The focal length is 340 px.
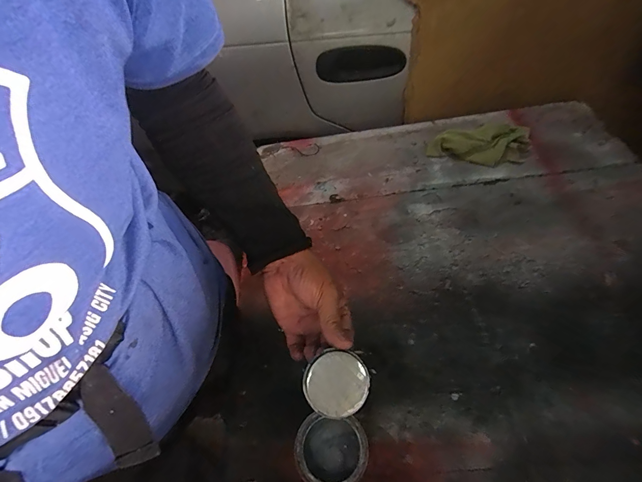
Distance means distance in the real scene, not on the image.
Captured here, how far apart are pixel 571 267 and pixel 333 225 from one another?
1.229ft

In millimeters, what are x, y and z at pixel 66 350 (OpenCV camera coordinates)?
(-149, 64, 199)

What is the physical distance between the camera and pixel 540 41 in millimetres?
730

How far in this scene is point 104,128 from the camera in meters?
0.175

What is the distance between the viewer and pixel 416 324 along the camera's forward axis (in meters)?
0.484

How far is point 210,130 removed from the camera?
0.339m

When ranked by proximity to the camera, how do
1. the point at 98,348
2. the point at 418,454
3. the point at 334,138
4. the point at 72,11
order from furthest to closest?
the point at 334,138 → the point at 418,454 → the point at 98,348 → the point at 72,11

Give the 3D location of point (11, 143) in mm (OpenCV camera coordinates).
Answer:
(-118, -37, 130)

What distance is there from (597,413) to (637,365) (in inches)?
3.56

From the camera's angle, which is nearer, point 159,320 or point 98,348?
point 98,348

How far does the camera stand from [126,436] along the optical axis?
257 mm

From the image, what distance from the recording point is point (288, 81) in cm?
76.7

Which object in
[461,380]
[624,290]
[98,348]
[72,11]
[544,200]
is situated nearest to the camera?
[72,11]

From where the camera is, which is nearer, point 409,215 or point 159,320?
point 159,320

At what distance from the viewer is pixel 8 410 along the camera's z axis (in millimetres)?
192

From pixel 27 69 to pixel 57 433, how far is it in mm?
242

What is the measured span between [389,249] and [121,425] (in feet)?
1.393

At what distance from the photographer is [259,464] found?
40.9 cm

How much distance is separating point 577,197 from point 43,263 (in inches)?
27.55

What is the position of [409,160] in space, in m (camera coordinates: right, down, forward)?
(0.177, -0.159, 0.673)

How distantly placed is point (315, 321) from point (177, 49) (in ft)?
0.923

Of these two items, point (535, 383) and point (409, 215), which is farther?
point (409, 215)

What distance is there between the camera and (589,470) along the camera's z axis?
36.7 cm
